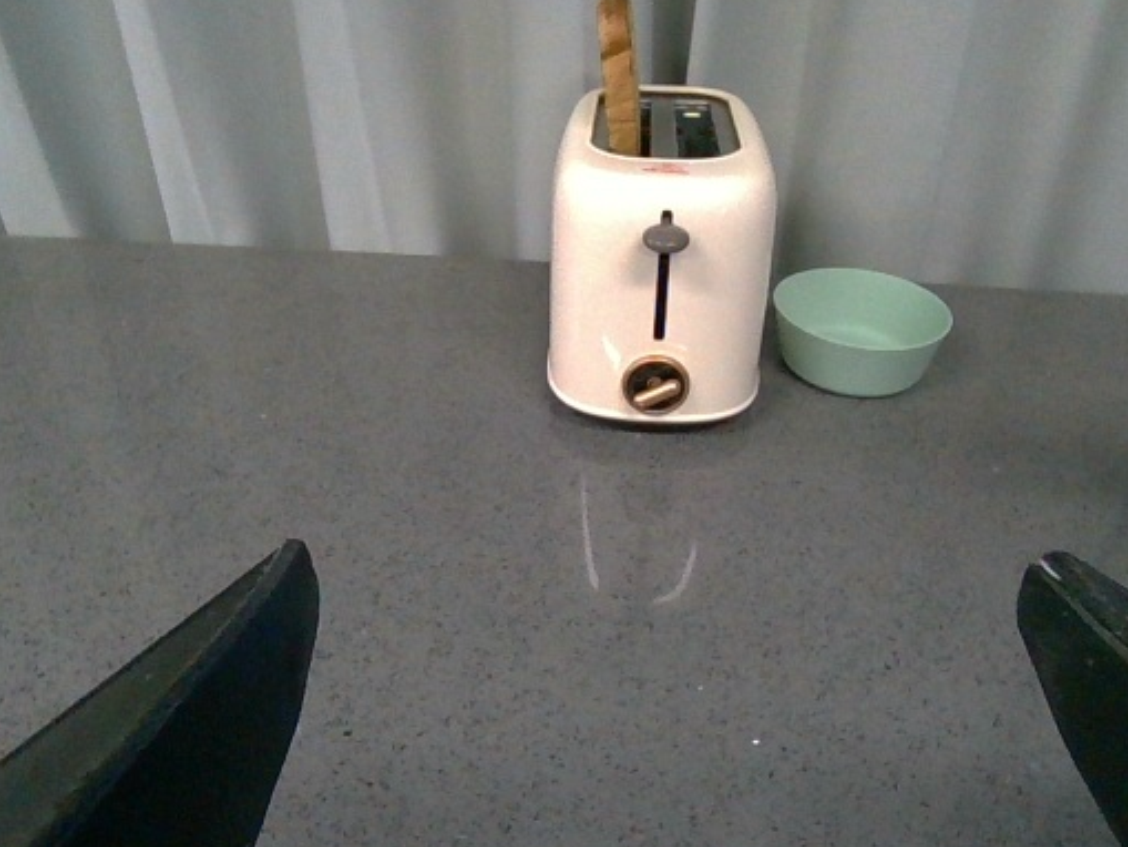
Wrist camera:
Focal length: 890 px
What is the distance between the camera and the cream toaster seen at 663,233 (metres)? 0.459 metres
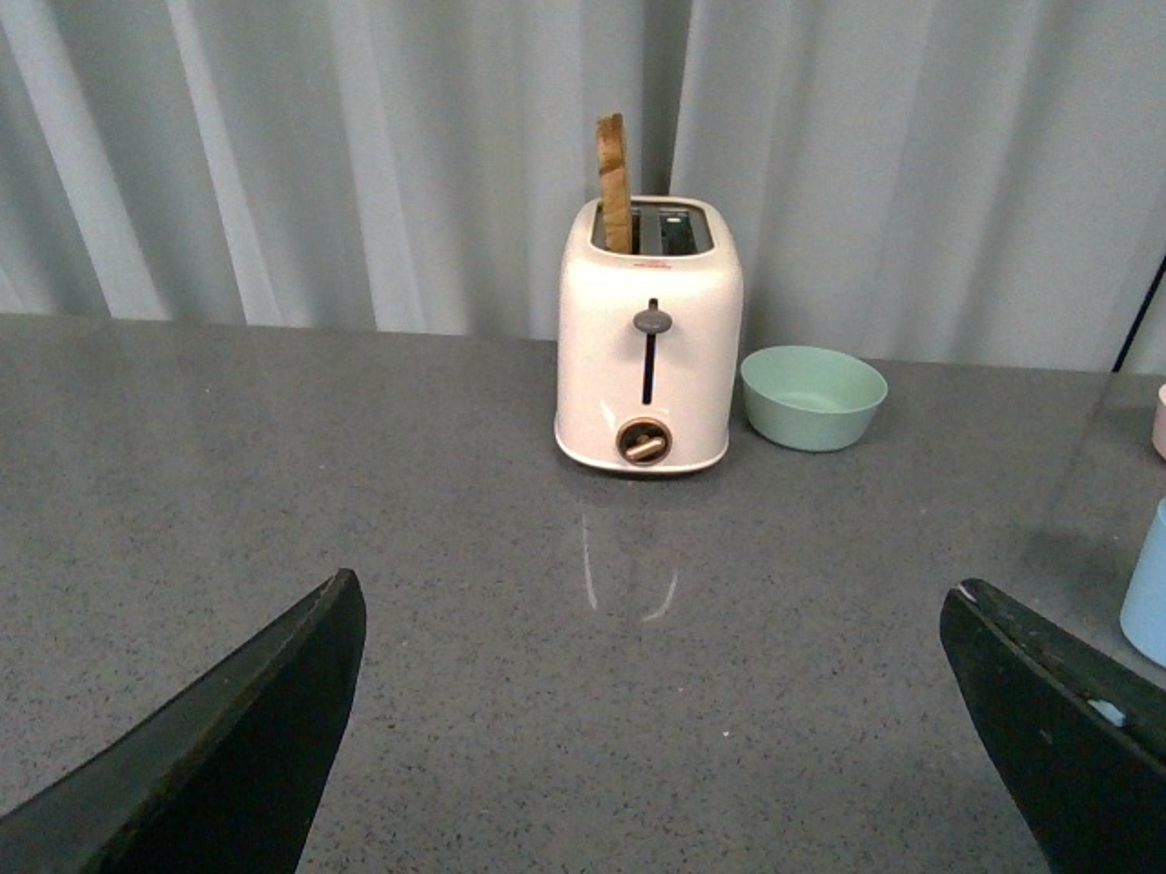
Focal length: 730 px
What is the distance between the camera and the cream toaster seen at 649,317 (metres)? 0.461 metres
